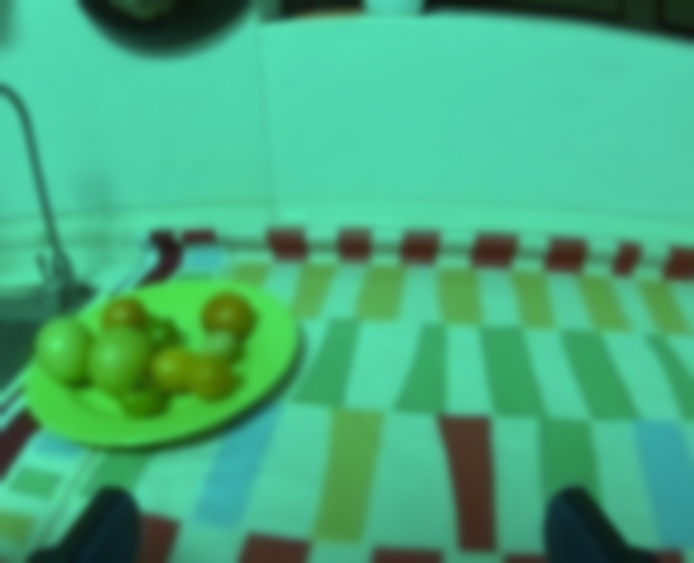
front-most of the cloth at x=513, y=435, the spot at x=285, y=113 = The cloth at x=513, y=435.
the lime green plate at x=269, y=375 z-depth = 367 millimeters.
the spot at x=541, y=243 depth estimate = 518 millimeters.
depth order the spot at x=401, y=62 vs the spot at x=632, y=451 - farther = The spot at x=401, y=62.
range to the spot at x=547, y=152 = 503 millimeters.
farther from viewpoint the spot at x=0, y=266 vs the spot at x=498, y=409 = The spot at x=0, y=266.
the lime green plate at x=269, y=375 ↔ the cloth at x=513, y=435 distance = 168 millimeters.
